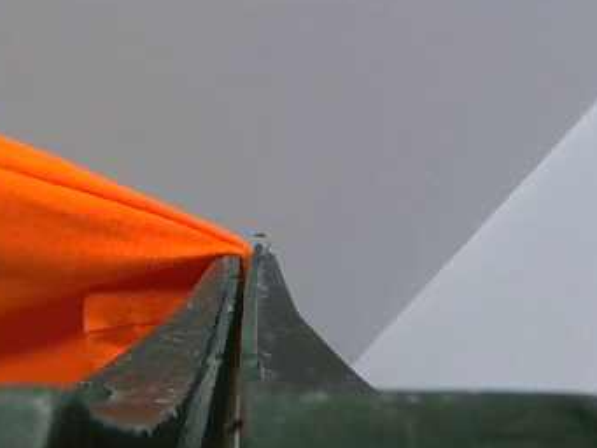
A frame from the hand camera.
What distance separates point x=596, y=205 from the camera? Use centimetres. Approximately 57.1cm.
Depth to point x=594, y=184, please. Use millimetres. Looks like 587mm.
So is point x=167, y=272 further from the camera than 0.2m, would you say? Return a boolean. False
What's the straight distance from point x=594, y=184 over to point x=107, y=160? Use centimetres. The distance is about 51.3cm.
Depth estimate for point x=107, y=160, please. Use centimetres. It's roughly 78.8cm from the lens.
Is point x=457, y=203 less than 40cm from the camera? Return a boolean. False
